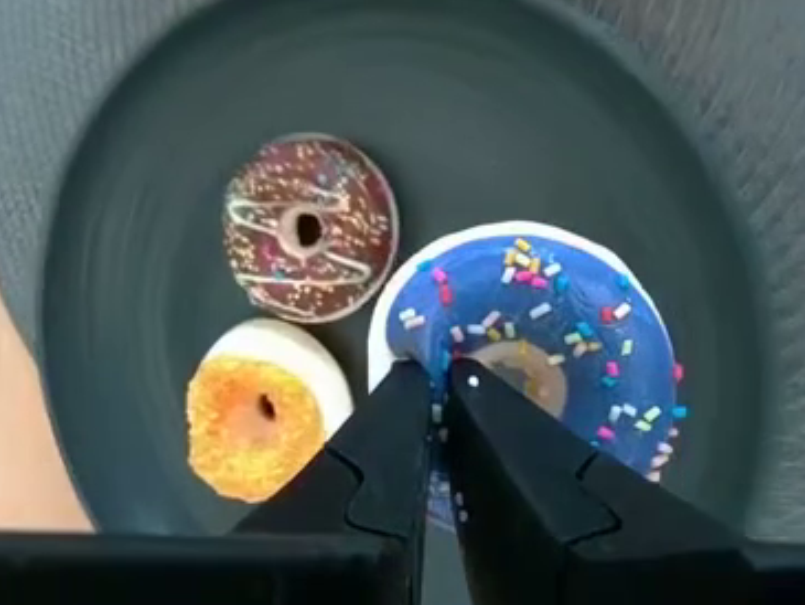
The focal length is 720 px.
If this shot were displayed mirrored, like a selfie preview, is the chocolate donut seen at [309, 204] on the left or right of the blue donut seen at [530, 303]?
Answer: Right
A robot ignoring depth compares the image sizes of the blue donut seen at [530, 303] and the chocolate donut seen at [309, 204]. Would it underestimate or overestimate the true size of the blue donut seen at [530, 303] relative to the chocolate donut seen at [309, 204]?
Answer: Overestimate
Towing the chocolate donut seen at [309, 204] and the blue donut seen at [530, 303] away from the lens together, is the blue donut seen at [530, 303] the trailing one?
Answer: Yes
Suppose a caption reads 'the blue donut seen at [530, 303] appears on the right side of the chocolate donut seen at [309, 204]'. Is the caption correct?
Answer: Yes
